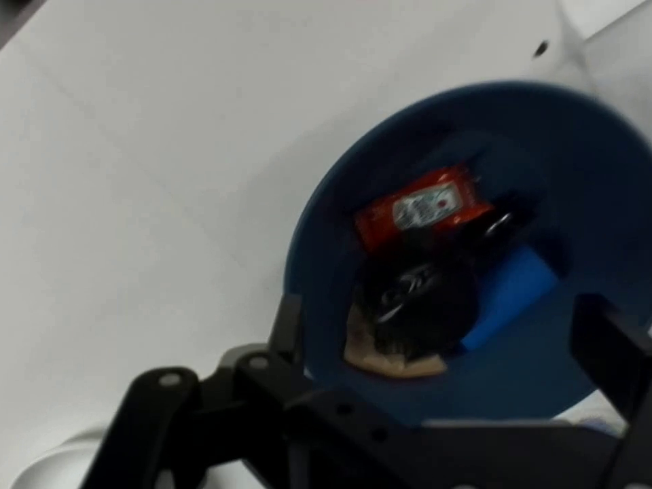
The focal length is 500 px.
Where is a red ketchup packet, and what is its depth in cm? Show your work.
Pixel: (440, 202)
Endpoints: (362, 241), (474, 184)
Size in pixels = sqrt((474 - 362)^2 + (241 - 184)^2) = 126 px
Physical size: about 6.3 cm
Distance = focal length * physical size / size in pixels = 500 * 6.3 / 126 = 25.0 cm
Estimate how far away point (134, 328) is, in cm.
28.8
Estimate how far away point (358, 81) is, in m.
0.24
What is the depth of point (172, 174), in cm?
25.2
